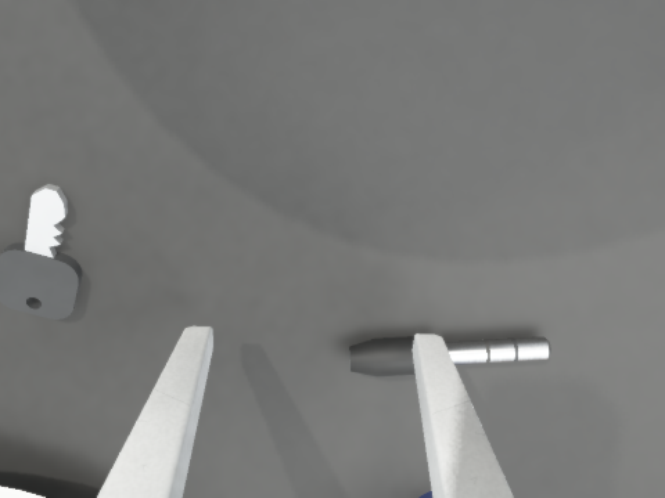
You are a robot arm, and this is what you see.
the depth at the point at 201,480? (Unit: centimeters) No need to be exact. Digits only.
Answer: 21
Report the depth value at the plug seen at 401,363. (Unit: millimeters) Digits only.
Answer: 166
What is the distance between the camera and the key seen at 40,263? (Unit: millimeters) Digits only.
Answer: 151
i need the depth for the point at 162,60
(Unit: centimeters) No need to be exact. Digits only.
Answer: 13
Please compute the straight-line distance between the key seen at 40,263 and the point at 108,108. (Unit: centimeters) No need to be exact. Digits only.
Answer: 5
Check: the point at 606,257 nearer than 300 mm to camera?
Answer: Yes.
